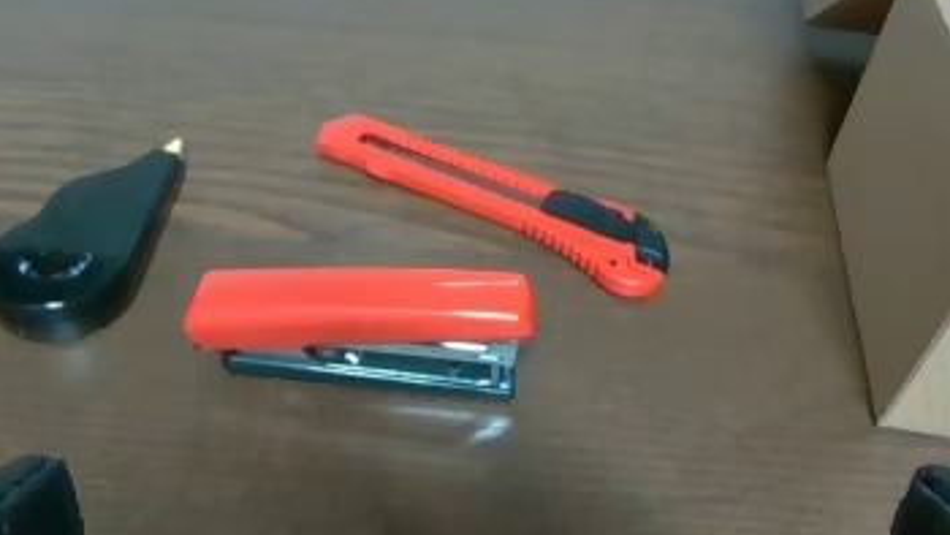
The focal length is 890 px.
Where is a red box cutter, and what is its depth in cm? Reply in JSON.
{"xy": [598, 234], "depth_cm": 31.9}
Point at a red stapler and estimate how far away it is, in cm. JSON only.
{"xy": [400, 329], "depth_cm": 25.5}
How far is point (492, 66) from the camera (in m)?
0.416
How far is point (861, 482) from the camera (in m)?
0.266
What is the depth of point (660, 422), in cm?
27.6
